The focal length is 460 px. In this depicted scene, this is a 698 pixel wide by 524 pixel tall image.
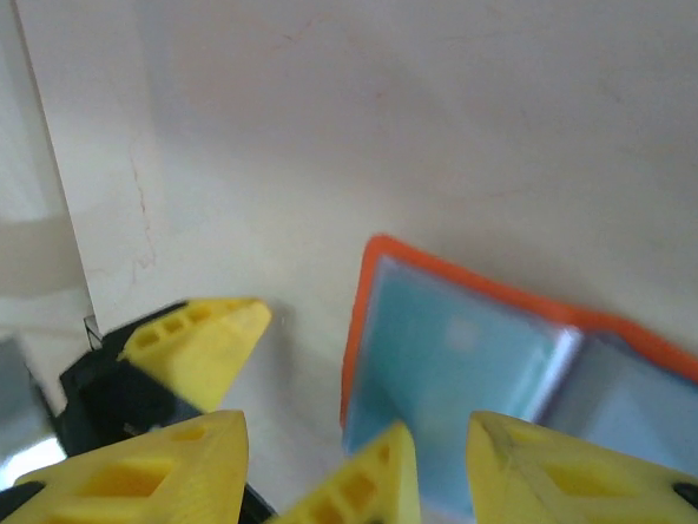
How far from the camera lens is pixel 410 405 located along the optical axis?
15.5cm

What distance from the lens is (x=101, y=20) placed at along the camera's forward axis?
0.975 ft

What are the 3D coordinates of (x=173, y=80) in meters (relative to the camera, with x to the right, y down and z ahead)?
(-0.096, -0.100, 0.255)

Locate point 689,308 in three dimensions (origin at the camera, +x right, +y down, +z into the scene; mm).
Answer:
(83, 11, 112)

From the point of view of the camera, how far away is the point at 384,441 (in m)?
0.148

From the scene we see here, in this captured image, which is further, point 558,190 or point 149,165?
point 149,165

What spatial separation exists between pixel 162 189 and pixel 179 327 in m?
0.133

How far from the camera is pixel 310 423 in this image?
25.7cm

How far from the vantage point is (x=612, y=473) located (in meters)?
0.068

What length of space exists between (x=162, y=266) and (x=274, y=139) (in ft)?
0.604

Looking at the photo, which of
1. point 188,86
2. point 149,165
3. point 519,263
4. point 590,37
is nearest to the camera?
point 590,37

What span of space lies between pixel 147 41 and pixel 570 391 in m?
0.275

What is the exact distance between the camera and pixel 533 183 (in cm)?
13.0

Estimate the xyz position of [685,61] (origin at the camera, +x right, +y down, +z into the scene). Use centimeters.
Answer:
(7.3, -4.3, 9.9)

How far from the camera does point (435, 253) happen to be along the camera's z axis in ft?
0.530

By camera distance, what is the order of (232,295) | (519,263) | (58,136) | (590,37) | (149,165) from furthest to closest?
1. (58,136)
2. (149,165)
3. (232,295)
4. (519,263)
5. (590,37)

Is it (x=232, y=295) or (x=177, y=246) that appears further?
(x=177, y=246)

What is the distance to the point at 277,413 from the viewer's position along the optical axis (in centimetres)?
28.2

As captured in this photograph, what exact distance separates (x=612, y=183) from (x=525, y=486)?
0.276 feet

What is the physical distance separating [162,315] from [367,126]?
124 millimetres

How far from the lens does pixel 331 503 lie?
132 mm

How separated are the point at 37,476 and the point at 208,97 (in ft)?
0.675

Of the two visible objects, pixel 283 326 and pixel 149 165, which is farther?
pixel 149 165
